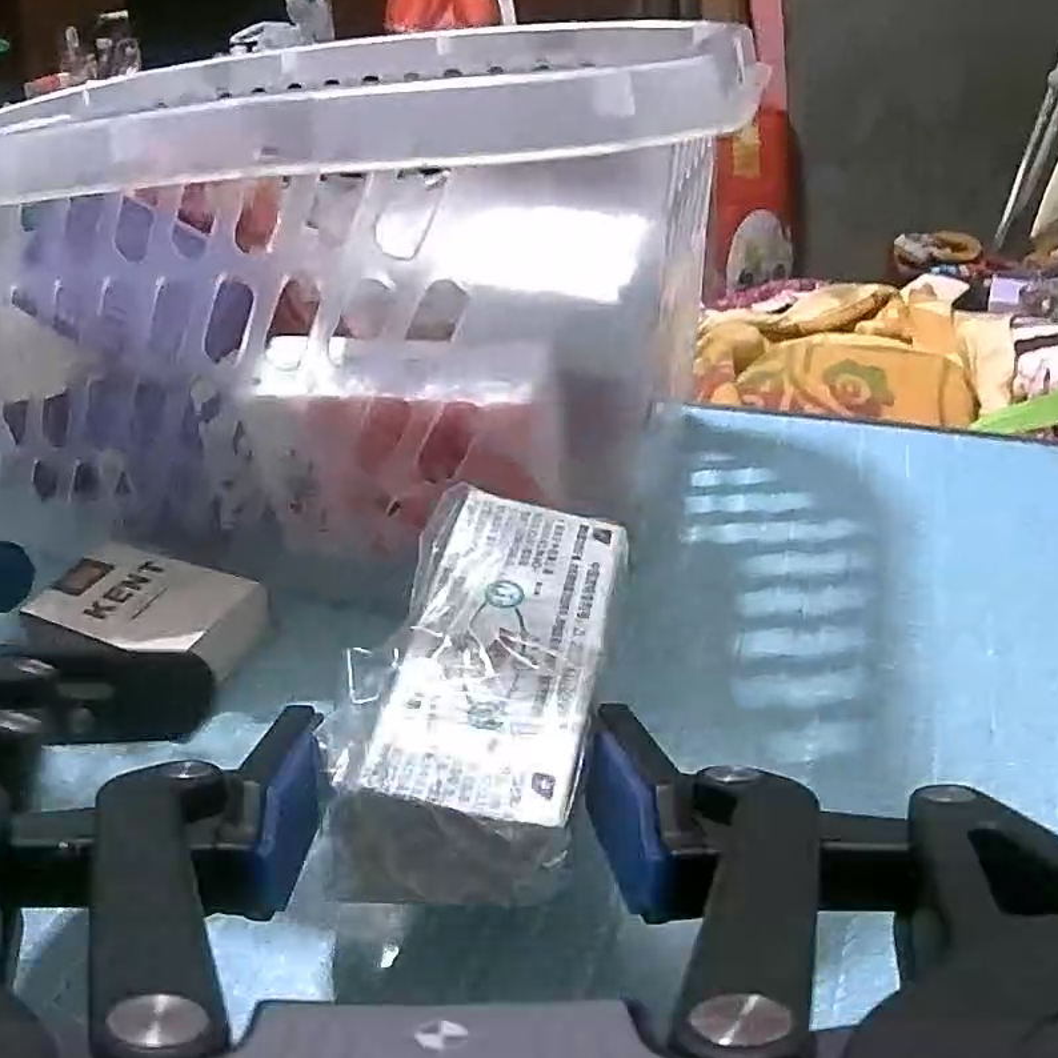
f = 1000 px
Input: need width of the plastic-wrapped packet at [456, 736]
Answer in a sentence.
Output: Measured across, the plastic-wrapped packet at [456, 736] comes to 3 cm.
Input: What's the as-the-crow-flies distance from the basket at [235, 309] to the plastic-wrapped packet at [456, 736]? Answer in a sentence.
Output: In the real scene, the basket at [235, 309] and the plastic-wrapped packet at [456, 736] are separated by 13 cm, point to point.
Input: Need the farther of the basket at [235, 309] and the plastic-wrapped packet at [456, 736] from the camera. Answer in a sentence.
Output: Between the basket at [235, 309] and the plastic-wrapped packet at [456, 736], the greater distance from the camera belongs to the basket.
